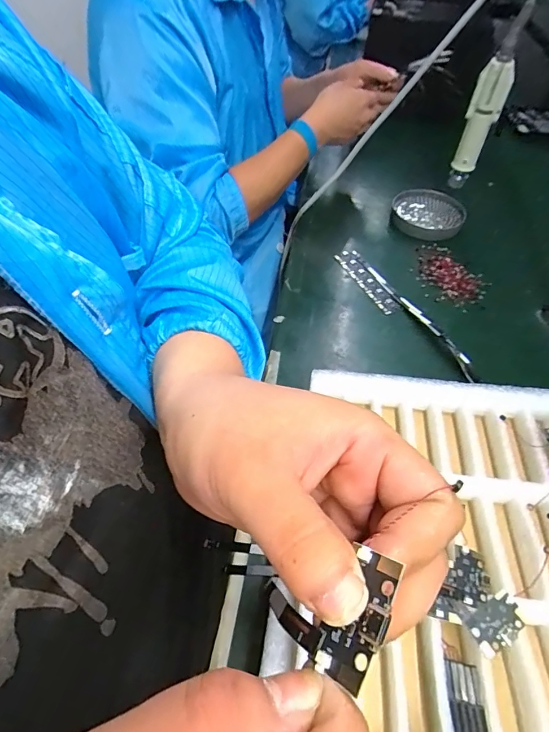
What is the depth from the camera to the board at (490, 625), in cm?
24.5
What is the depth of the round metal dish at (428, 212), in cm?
67.7
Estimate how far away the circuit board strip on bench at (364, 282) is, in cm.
57.9
